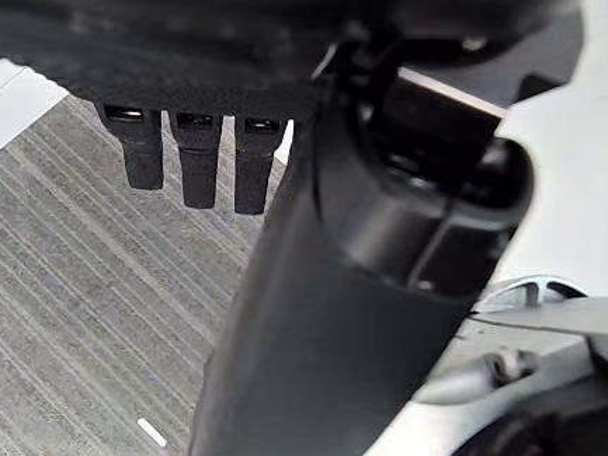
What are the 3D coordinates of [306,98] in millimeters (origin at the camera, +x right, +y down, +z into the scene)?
(0, -22, 72)

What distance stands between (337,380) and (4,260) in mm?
739

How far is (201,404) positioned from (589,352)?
0.264ft

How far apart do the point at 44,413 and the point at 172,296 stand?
24.2 centimetres

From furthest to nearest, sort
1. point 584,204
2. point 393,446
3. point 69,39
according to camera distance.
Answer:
point 584,204 > point 393,446 > point 69,39

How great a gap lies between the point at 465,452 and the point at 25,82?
0.730 meters

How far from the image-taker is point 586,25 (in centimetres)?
21.0

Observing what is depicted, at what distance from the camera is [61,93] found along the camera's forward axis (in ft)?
2.228

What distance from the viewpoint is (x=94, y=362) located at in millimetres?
622

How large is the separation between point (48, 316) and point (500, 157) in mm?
720

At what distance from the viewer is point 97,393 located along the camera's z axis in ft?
2.013

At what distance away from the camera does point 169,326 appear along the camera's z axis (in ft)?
2.124

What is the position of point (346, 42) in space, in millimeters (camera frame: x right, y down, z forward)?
(5, -24, 55)

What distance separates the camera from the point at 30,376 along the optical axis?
605mm

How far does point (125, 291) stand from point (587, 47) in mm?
631

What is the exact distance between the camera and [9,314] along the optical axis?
0.618 metres

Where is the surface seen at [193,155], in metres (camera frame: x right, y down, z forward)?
(-0.035, -0.023, 0.130)

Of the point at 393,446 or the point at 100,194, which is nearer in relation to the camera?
the point at 393,446

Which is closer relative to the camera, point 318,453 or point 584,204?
point 318,453

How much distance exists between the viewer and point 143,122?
10.8cm

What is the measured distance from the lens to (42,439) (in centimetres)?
59.0

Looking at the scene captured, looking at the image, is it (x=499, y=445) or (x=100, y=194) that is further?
(x=100, y=194)

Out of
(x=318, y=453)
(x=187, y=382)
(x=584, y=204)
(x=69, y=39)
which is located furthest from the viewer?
(x=187, y=382)
